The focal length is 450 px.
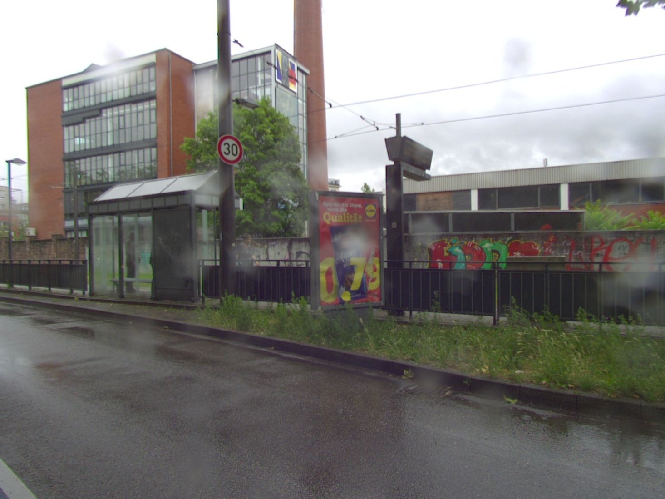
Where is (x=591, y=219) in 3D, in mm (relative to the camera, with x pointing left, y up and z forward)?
(-9587, 1064, 16907)

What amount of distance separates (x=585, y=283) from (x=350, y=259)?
11.4 feet

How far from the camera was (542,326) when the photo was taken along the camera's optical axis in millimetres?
6843

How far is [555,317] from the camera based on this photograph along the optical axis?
664cm

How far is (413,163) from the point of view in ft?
28.6

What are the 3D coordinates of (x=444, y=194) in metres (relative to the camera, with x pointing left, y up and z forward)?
(-5.82, 2.81, 23.72)

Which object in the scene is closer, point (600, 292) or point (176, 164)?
point (600, 292)

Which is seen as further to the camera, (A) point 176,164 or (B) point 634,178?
(A) point 176,164

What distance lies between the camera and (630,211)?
20177 mm

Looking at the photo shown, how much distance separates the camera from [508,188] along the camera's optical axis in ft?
73.6

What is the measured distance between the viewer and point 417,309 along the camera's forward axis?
25.5 feet

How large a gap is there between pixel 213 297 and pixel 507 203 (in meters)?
20.9

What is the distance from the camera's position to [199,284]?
10309mm

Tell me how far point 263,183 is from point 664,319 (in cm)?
3217

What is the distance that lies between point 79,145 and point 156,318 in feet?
133

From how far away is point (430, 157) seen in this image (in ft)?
30.4

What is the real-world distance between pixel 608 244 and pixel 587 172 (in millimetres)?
6569

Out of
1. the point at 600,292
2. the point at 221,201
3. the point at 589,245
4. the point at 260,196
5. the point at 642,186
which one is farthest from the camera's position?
the point at 260,196

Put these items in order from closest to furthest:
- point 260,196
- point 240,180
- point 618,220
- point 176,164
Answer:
1. point 618,220
2. point 240,180
3. point 260,196
4. point 176,164

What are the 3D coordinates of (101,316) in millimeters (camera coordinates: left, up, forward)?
(5453, -1538, 10613)

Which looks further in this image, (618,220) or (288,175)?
(288,175)

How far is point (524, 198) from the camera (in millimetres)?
22053

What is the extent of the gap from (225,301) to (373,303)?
3.05 metres
